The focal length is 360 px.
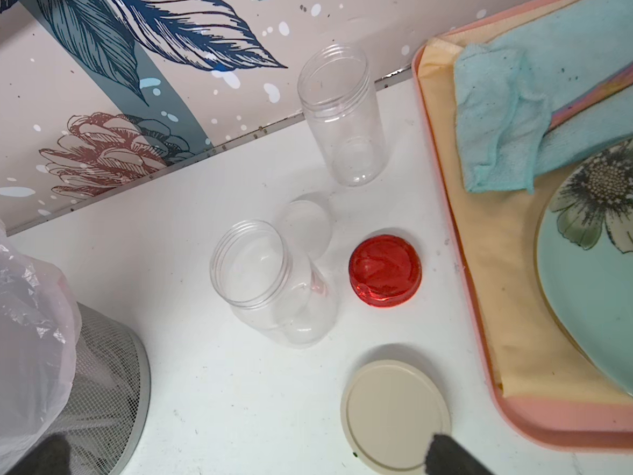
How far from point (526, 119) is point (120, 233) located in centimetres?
49.6

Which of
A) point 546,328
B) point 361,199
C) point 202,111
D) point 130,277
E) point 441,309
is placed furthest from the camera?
point 202,111

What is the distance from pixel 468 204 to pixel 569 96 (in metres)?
0.125

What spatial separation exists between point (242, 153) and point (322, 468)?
354 millimetres

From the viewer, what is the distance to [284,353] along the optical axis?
13.95 inches

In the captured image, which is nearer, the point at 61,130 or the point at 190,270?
the point at 190,270

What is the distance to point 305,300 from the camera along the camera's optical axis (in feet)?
0.937

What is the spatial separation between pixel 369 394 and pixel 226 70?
0.380 metres

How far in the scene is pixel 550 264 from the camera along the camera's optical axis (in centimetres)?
30.7

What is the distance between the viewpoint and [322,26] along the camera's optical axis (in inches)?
16.89

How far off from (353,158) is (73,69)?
1.177ft

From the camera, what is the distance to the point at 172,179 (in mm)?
504

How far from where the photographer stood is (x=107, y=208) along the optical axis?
1.714 ft

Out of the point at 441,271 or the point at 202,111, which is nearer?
the point at 441,271

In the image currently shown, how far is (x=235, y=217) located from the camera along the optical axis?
0.441 metres

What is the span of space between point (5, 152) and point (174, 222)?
30.2cm

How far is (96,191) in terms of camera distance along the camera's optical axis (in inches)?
22.59

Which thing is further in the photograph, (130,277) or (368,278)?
(130,277)

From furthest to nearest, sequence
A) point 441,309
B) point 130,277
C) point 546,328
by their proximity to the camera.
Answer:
point 130,277 > point 441,309 > point 546,328

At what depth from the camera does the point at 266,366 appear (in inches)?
13.92

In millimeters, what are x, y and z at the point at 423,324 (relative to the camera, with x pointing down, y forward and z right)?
(70, 335, 88)

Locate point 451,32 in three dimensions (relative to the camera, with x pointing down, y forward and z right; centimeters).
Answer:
(-21.7, 45.7, 14.7)

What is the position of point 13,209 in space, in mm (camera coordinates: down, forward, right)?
(-50, 579, -563)
